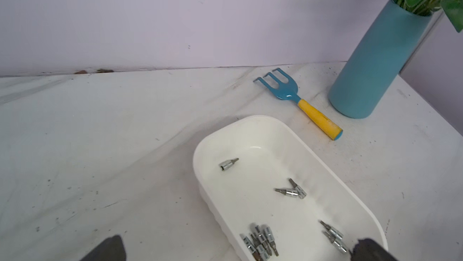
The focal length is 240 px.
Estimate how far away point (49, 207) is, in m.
0.30
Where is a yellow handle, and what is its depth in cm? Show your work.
Position in the image: (333, 130)
Endpoints: (300, 99), (339, 137)
Span in the image = sqrt((339 - 300)^2 + (137 - 99)^2) = 54 px
True span: about 10.4 cm
Distance from the camera = focal length * true span / span in the image = 240 * 10.4 / 54 = 46.2 cm
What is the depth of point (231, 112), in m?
0.47
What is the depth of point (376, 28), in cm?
42.0
